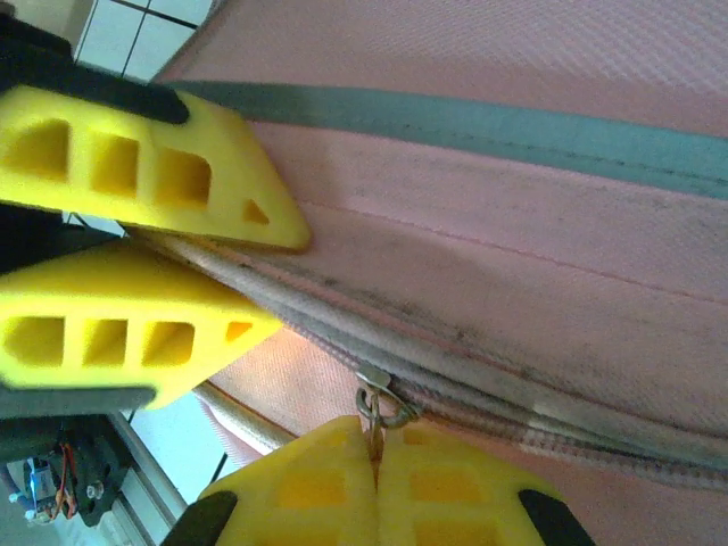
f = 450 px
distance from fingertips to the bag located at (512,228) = 2 inches
